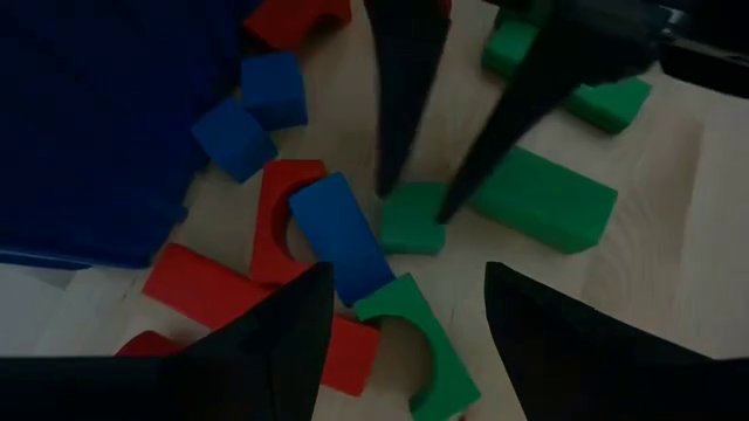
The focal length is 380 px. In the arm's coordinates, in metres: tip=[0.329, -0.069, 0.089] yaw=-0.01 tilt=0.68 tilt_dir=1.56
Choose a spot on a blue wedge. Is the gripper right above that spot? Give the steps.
Blue wedge: at (339, 234)
Where the gripper would land: (402, 302)
Error right in the picture ≈ -0.029 m
Error up in the picture ≈ 0.034 m
Picture right, in the arm's axes = (cos(yaw), sin(yaw)) = (cos(-0.01), sin(-0.01)) = (1.000, -0.010)
Picture up, in the arm's axes = (-sin(yaw), cos(yaw)) = (0.010, 1.000)
Move = error right × picture right + error up × picture up = -0.029 × (1.000, -0.010) + 0.034 × (0.010, 1.000) = (-0.029, 0.034) m
Goal = tip + move = (0.329, -0.069) + (-0.029, 0.034) = (0.300, -0.035) m
Length of the move = √((-0.029)² + 0.034²) = 0.045 m
Lined up (within 0.02 m)? 0.045 ≥ 0.02, so no
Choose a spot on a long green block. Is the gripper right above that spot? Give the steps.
Long green block: at (544, 200)
Where the gripper would land: (402, 302)
Error right in the picture ≈ 0.068 m
Error up in the picture ≈ 0.046 m
Picture right, in the arm's axes = (cos(yaw), sin(yaw)) = (cos(-0.01), sin(-0.01)) = (1.000, -0.010)
Picture up, in the arm's axes = (-sin(yaw), cos(yaw)) = (0.010, 1.000)
Move = error right × picture right + error up × picture up = 0.068 × (1.000, -0.010) + 0.046 × (0.010, 1.000) = (0.068, 0.045) m
Goal = tip + move = (0.329, -0.069) + (0.068, 0.045) = (0.397, -0.024) m
Length of the move = √(0.068² + 0.045²) = 0.082 m
Lined up (within 0.02 m)? 0.082 ≥ 0.02, so no
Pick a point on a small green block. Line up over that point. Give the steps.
Small green block: at (412, 222)
Where the gripper would land: (402, 302)
Error right in the picture ≈ 0.006 m
Error up in the picture ≈ 0.037 m
Picture right, in the arm's axes = (cos(yaw), sin(yaw)) = (cos(-0.01), sin(-0.01)) = (1.000, -0.010)
Picture up, in the arm's axes = (-sin(yaw), cos(yaw)) = (0.010, 1.000)
Move = error right × picture right + error up × picture up = 0.006 × (1.000, -0.010) + 0.037 × (0.010, 1.000) = (0.006, 0.037) m
Goal = tip + move = (0.329, -0.069) + (0.006, 0.037) = (0.335, -0.032) m
Length of the move = √(0.006² + 0.037²) = 0.037 m
Already lined up (within 0.02 m)? 0.037 ≥ 0.02, so no
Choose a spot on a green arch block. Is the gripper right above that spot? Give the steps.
Green arch block: at (442, 358)
Where the gripper would land: (402, 302)
Error right in the picture ≈ 0.016 m
Error up in the picture ≈ -0.023 m
Picture right, in the arm's axes = (cos(yaw), sin(yaw)) = (cos(-0.01), sin(-0.01)) = (1.000, -0.010)
Picture up, in the arm's axes = (-sin(yaw), cos(yaw)) = (0.010, 1.000)
Move = error right × picture right + error up × picture up = 0.016 × (1.000, -0.010) + (-0.023) × (0.010, 1.000) = (0.016, -0.023) m
Goal = tip + move = (0.329, -0.069) + (0.016, -0.023) = (0.345, -0.092) m
Length of the move = √(0.016² + (-0.023)²) = 0.028 m
Lined up (within 0.02 m)? 0.028 ≥ 0.02, so no
